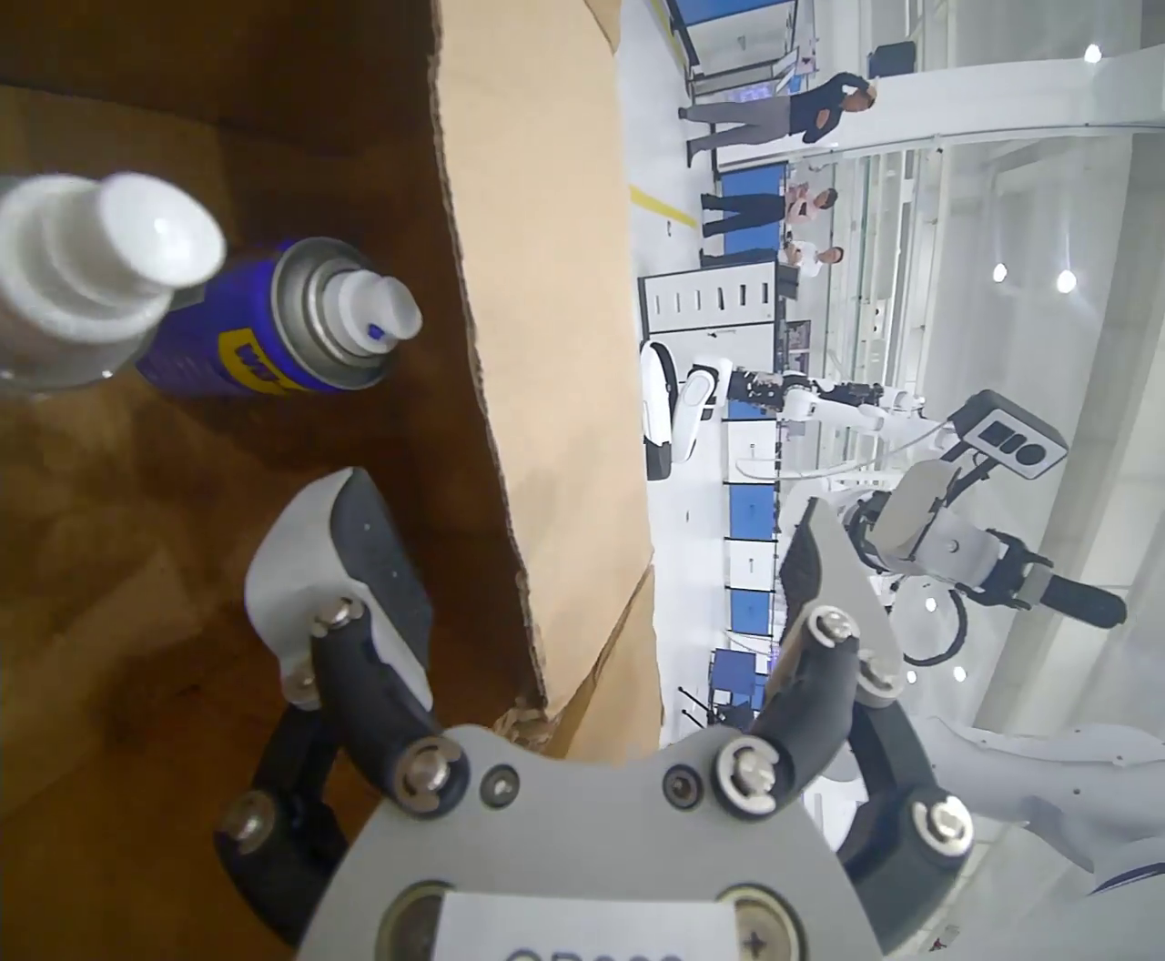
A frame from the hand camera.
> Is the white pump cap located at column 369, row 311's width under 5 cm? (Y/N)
Y
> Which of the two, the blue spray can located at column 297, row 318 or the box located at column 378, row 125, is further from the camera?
box
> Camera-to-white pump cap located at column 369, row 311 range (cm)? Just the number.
11.8
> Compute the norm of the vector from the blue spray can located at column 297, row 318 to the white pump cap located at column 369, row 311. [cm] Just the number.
2.0
